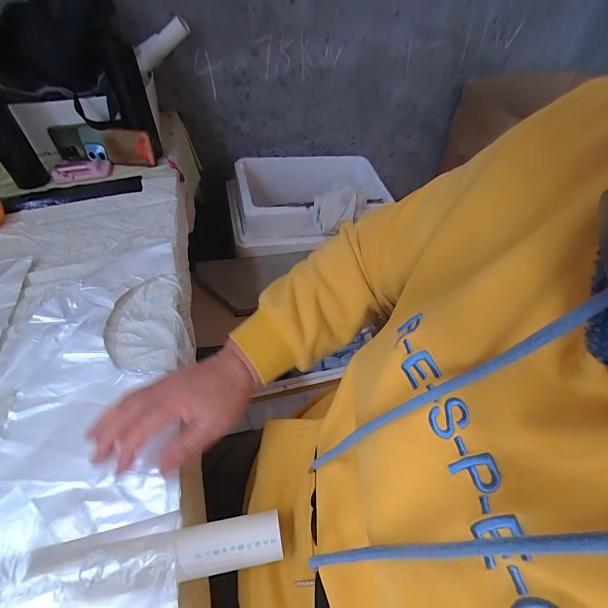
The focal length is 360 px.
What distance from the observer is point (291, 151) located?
1.16 m

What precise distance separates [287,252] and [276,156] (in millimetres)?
314

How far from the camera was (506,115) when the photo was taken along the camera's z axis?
113.9 cm

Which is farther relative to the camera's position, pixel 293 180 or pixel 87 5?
pixel 293 180

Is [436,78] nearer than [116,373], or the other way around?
[116,373]

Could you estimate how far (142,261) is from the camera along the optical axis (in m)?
0.56

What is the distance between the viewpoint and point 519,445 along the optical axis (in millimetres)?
171

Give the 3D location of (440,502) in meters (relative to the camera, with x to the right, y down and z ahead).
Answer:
(0.073, 0.106, 0.190)

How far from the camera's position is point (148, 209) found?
25.69 inches

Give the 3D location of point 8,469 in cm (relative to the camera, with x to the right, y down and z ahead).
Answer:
(-30.6, 17.1, 36.7)

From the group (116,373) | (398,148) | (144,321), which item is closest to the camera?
(116,373)

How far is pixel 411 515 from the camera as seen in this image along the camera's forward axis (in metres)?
0.20

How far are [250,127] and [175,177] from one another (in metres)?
0.44

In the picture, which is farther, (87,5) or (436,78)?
(436,78)

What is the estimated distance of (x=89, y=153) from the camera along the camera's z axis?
2.483 ft

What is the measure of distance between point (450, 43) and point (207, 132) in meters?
0.72

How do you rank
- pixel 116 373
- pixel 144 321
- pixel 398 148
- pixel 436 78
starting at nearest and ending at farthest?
pixel 116 373
pixel 144 321
pixel 436 78
pixel 398 148

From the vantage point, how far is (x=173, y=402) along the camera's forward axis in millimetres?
322

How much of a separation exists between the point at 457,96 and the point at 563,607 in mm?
1283

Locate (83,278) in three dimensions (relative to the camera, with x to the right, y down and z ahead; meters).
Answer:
(-0.329, -0.039, 0.531)

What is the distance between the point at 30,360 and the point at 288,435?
33.2 cm

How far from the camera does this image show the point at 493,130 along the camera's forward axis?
1.17 m

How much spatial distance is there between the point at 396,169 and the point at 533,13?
504mm
